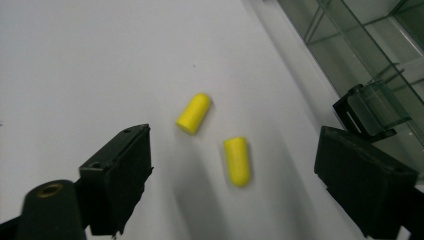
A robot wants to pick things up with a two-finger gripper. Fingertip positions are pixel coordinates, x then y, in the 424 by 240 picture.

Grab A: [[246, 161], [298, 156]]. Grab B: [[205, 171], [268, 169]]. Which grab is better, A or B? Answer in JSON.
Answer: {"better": "B", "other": "finger_hits_object"}

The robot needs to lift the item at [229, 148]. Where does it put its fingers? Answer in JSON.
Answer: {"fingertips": [[204, 163], [268, 160]]}

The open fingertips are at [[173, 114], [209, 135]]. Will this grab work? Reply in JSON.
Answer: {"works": true}

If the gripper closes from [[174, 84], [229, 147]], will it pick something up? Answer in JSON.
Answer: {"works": false, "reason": "blocked"}

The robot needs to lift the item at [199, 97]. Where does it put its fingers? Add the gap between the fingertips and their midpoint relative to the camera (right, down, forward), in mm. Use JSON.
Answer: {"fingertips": [[171, 104], [222, 126]], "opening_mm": 34, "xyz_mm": [-9, -3, 129]}

